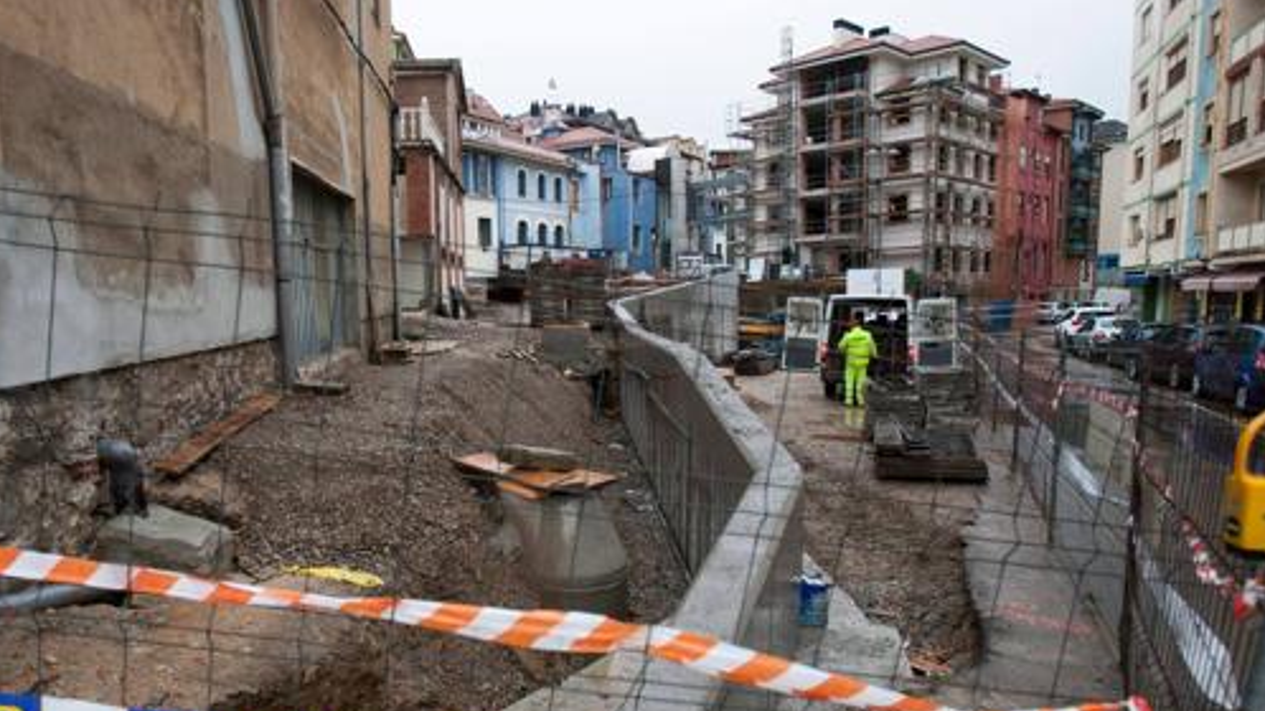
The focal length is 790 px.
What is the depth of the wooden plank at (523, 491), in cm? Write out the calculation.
Endpoints: (497, 483), (542, 497)
Physical size ≈ 35.7 cm
Size in the image = √((542 − 497)² + (497 − 483)²) = 47 px
Distance from the camera = focal length × physical size ÷ size in the image = 790 × 35.7 ÷ 47 = 600.1 cm
